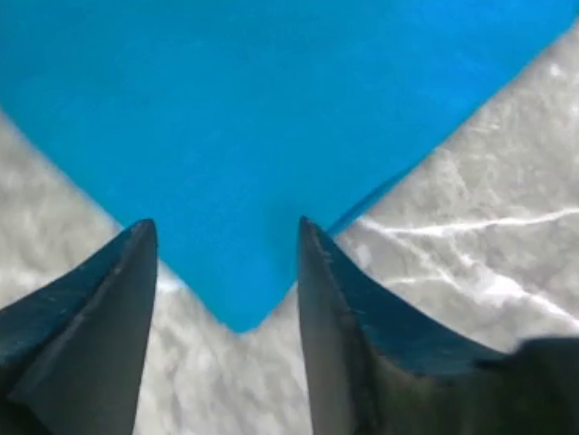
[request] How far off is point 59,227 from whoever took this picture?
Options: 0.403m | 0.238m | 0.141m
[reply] 0.238m
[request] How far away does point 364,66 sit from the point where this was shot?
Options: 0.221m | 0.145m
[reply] 0.221m
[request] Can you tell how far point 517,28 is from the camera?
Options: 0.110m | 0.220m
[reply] 0.220m
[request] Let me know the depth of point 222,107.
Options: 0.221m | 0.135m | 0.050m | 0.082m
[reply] 0.221m
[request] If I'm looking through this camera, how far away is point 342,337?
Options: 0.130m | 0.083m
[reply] 0.083m
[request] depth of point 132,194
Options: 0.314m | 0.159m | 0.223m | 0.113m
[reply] 0.223m
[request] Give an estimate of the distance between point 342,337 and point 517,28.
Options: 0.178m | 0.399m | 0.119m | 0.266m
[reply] 0.178m
